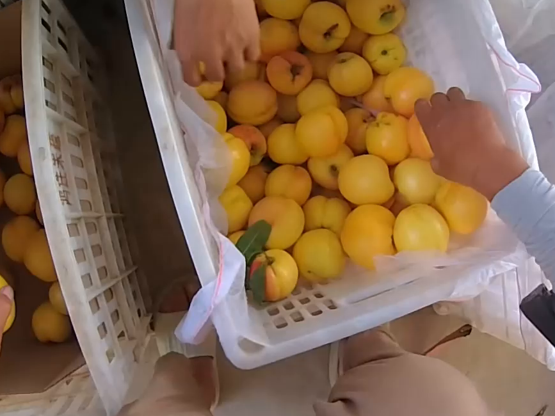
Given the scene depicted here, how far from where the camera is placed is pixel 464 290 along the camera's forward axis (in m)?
0.349

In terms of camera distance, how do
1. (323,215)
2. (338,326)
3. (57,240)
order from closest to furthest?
(57,240), (338,326), (323,215)

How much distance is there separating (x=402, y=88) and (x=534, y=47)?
0.299 meters

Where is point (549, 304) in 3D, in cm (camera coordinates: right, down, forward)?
(24.1, 7.7, 27.9)

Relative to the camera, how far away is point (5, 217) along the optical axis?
0.496 metres

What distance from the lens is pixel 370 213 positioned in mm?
445

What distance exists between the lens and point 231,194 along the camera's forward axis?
484 millimetres

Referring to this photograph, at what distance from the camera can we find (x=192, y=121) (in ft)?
1.346

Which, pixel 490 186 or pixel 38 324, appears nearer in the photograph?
pixel 490 186

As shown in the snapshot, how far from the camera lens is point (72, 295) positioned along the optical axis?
0.285 metres

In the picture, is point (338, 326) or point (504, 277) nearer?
point (338, 326)

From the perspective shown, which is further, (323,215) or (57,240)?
(323,215)

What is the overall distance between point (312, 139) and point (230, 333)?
0.829 feet

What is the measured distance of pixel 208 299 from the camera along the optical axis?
30.9 cm

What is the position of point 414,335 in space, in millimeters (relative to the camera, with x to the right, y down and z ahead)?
(229, 209, 602)

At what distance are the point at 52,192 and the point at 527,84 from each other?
462 mm

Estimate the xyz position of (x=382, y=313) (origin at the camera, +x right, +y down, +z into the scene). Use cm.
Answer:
(9.5, 9.4, 33.8)

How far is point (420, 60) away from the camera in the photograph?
47.0cm

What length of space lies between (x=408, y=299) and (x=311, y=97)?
0.957 feet

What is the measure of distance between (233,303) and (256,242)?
145mm

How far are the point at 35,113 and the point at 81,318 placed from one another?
178 mm

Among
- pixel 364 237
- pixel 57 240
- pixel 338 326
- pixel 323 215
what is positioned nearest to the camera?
pixel 57 240

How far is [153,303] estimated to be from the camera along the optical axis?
0.571 metres
